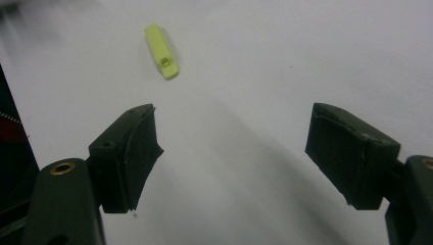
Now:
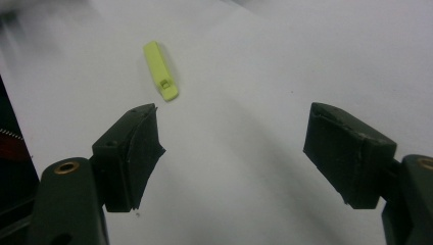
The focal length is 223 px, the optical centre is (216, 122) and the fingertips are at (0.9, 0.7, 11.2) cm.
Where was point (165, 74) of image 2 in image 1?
[166, 52]
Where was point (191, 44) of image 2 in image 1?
[191, 27]
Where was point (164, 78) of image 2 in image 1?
[165, 56]
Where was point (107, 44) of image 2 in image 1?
[108, 29]
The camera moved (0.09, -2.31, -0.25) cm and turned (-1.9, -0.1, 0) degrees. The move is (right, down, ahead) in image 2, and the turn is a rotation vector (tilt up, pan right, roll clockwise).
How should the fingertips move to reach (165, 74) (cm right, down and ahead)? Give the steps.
In image 1: (166, 52)
Lens distortion: small
Without the rotation = (166, 52) rotated by (1.9, 0.1, 0) degrees = (166, 44)
Shift in y = 44 − 74 = -30 px
Pixels from centre = 44 − 122 = -78 px
Depth = (focal length × move down − pixels from centre × move ahead) ÷ shift = (223 × (-2.31) − (-78) × (-0.25)) ÷ (-30) = (-515.13 − 19.5) ÷ (-30) = -534.63 ÷ (-30) = 17.8 cm
Right of the camera = (x − centre x) × depth ÷ focal length = (165 − 216) × 17.8 ÷ 223 = -4.1 cm
Down from the camera = (y − centre y) × depth ÷ focal length = (74 − 122) × 17.8 ÷ 223 = -3.8 cm
Offset = (right, down, depth) − fingertips = (-4.1, -3.8, 17.8) − (0.9, 0.7, 11.2) = (-5.0, -4.5, 6.6) cm
Between the fingers? no
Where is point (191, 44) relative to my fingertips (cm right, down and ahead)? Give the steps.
In image 1: (191, 27)
Lens distortion: small
Without the rotation = (191, 27) rotated by (1.9, 0.1, 0) degrees = (191, 18)
Shift in y = 18 − 44 = -26 px
Pixels from centre = 18 − 122 = -104 px
Depth = (focal length × move down − pixels from centre × move ahead) ÷ shift = (223 × (-2.31) − (-104) × (-0.25)) ÷ (-26) = (-515.13 − 26) ÷ (-26) = -541.13 ÷ (-26) = 20.8 cm
Right of the camera = (x − centre x) × depth ÷ focal length = (191 − 216) × 20.8 ÷ 223 = -2.3 cm
Down from the camera = (y − centre y) × depth ÷ focal length = (44 − 122) × 20.8 ÷ 223 = -7.3 cm
Offset = (right, down, depth) − fingertips = (-2.3, -7.3, 20.8) − (0.9, 0.7, 11.2) = (-3.2, -8.0, 9.6) cm
Between the fingers? no
